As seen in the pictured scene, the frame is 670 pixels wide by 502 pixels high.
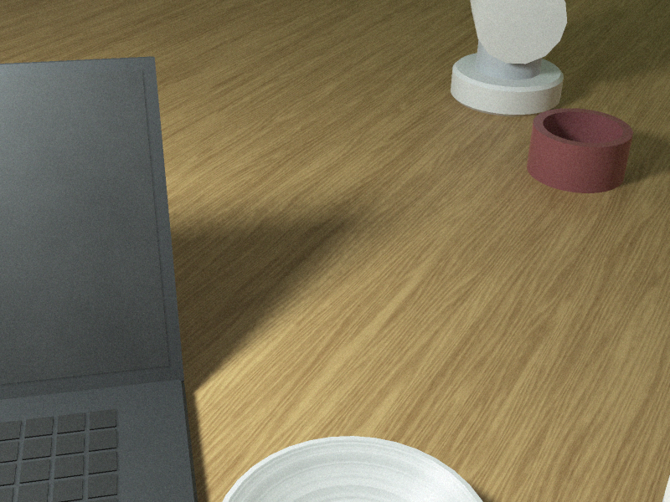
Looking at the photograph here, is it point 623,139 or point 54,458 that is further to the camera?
point 623,139

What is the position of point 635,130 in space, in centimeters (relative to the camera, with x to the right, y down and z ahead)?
(33.0, -13.3, 100.5)

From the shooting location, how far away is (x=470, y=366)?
25.23 inches

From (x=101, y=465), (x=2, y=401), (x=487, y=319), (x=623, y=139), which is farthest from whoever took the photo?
(x=623, y=139)

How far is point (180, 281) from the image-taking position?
0.725 m

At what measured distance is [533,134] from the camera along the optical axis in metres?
0.888

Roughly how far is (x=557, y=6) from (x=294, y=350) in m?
0.530

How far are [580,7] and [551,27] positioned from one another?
47.3 centimetres

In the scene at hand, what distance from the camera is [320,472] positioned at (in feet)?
1.743

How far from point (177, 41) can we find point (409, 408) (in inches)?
30.72

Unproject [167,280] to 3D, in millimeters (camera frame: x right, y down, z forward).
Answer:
(-110, 20, 604)

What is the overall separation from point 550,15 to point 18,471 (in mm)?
717

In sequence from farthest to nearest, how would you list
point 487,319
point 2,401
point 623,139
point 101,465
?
point 623,139 → point 487,319 → point 2,401 → point 101,465

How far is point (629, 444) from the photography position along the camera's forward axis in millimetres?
576

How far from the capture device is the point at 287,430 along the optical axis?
0.580m

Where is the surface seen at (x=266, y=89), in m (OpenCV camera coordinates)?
(-0.081, -0.192, 1.085)

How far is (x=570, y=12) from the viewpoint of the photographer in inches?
54.44

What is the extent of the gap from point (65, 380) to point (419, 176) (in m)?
0.427

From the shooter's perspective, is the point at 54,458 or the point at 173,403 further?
the point at 173,403

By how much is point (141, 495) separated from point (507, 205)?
1.524ft

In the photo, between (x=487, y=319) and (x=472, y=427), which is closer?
(x=472, y=427)

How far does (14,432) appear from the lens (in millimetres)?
554

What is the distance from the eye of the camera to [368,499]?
0.526 m
